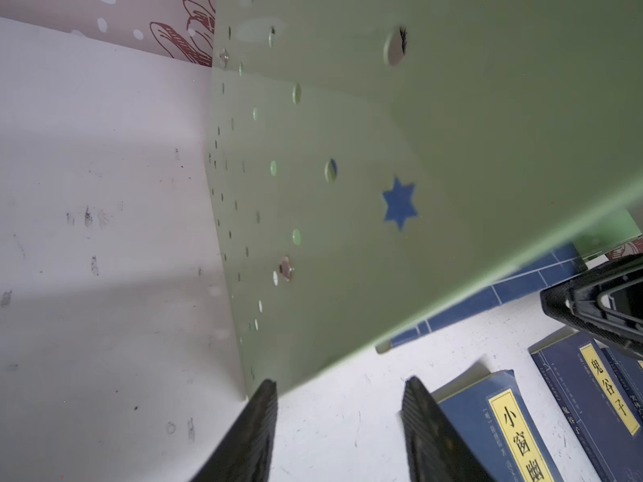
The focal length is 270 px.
Looking at this photo, what's the depth of the point at (109, 176)? Reply in plain English. -> Roughly 22.5 cm.
Looking at this photo, what's the depth of the point at (18, 217)? Reply in plain English. -> Roughly 18.9 cm.
Looking at this photo, what's the depth of the point at (474, 406)? Reply in plain English. -> Roughly 22.8 cm.
Looking at this photo, what's the depth of the point at (95, 100)? Reply in plain English. -> Roughly 25.8 cm.
